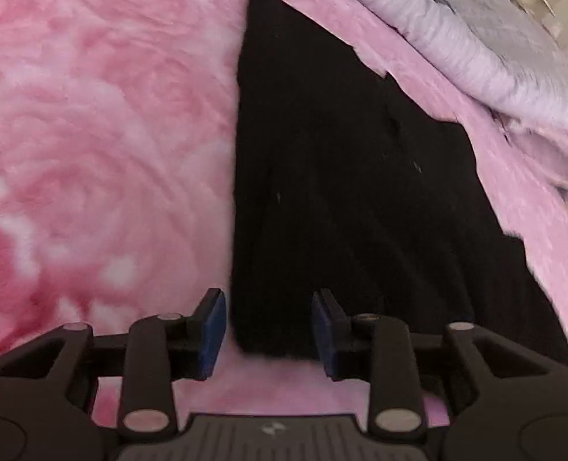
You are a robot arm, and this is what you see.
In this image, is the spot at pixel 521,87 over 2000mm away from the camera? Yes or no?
No
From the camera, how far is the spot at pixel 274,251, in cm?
23.6
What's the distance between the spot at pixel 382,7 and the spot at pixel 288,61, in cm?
52.8
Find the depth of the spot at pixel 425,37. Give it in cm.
82.0
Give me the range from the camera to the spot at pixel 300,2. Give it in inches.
22.0
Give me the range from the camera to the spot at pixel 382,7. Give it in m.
0.771
